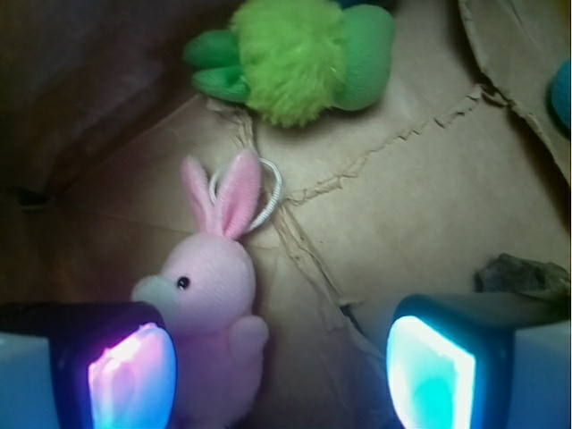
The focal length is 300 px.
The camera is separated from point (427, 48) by 13.1cm.
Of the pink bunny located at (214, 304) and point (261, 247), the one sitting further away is point (261, 247).
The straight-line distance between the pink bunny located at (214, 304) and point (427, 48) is 14.6cm.
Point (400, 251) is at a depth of 12.4cm.
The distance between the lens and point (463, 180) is 12.5cm.
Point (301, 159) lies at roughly 12.9cm from the camera.
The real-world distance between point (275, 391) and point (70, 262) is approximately 10.5cm.
